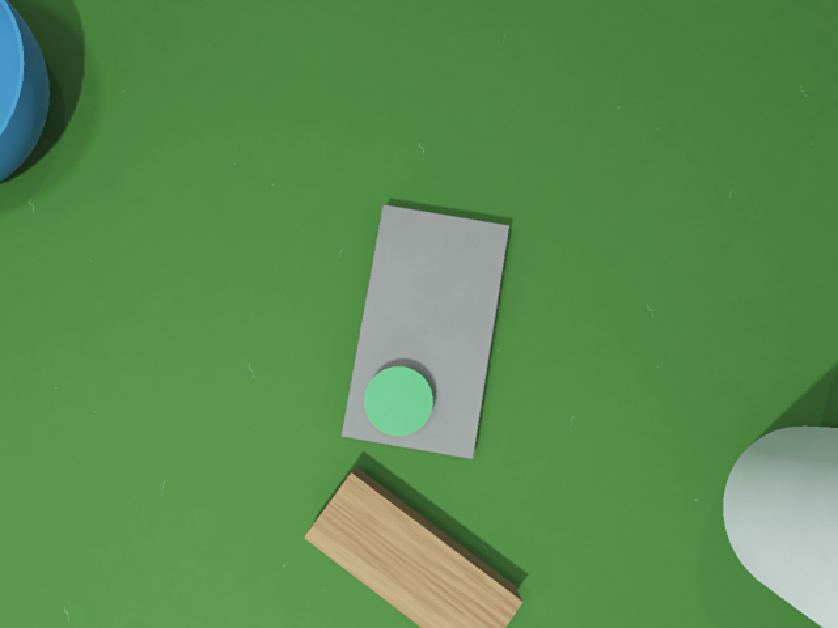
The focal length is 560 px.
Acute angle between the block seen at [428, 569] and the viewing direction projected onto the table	54°
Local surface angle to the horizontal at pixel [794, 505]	88°
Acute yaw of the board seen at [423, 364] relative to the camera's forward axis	10°
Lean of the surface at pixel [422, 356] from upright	90°
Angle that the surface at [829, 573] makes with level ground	88°
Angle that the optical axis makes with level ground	84°
